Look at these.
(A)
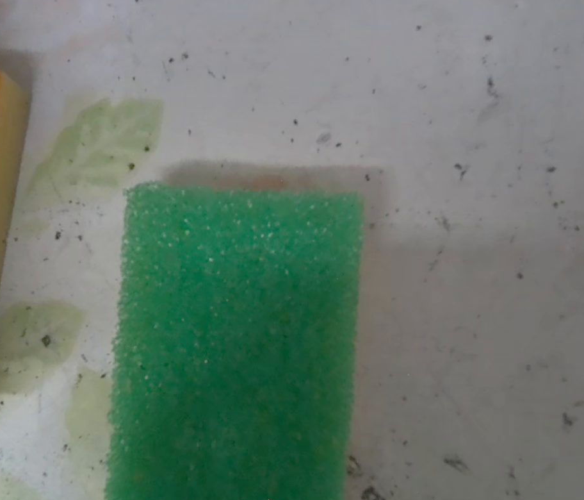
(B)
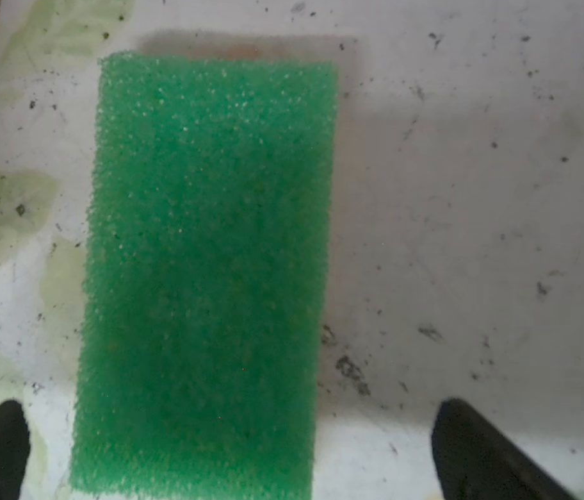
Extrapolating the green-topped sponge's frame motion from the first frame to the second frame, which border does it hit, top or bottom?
top
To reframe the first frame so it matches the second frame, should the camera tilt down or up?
down
